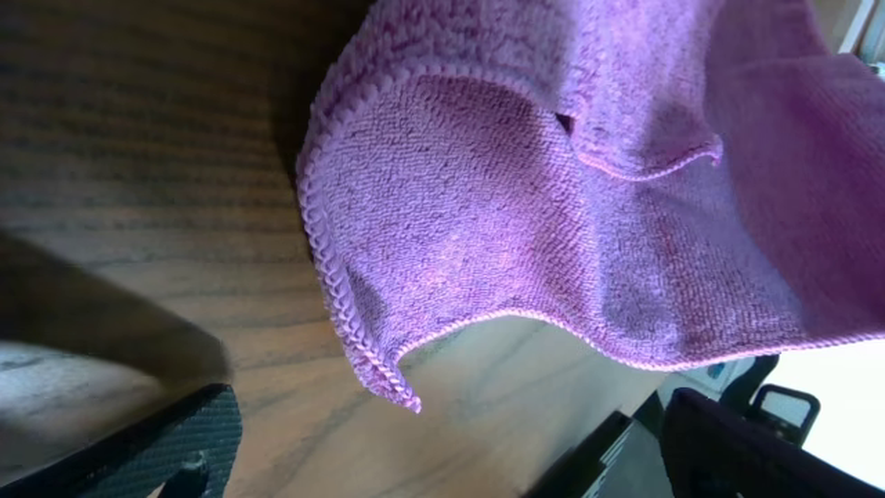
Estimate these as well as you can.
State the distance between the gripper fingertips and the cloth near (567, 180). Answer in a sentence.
Measured from the fingertips, the cloth near (567, 180) is 77 millimeters away.
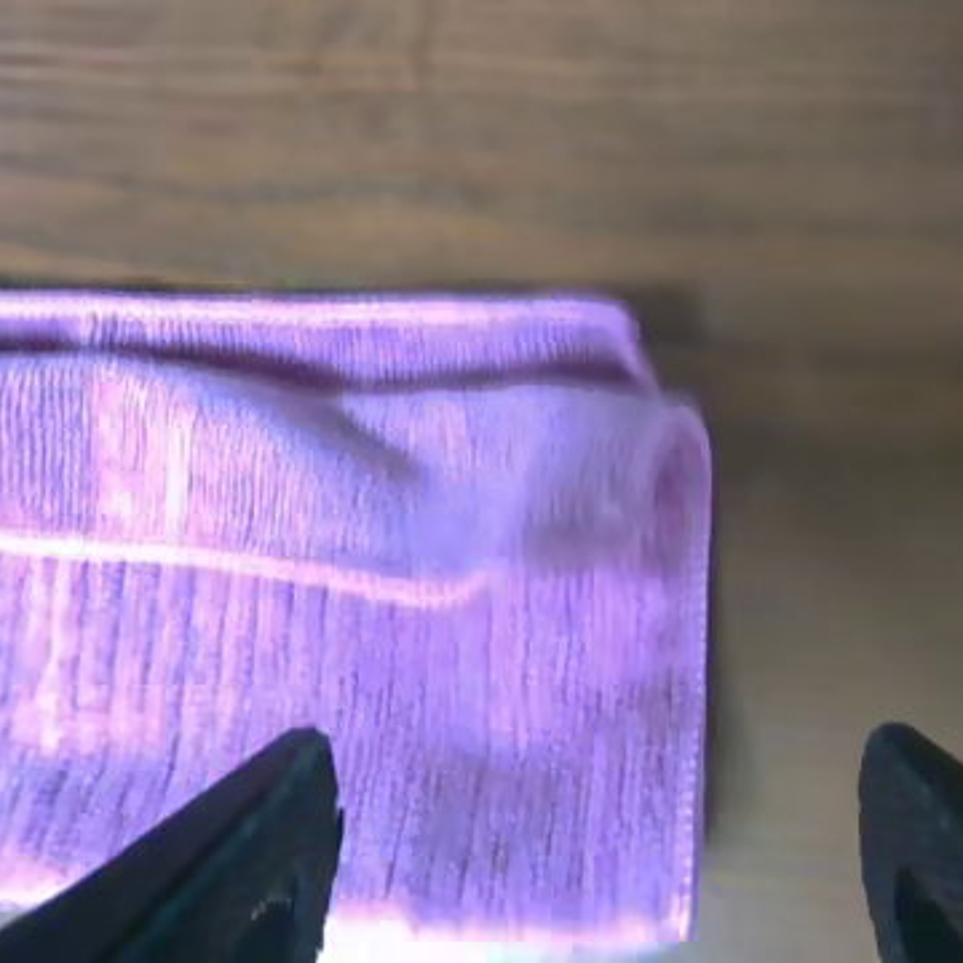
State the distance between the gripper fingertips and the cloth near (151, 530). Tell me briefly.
Measured from the fingertips, the cloth is 131 millimeters away.
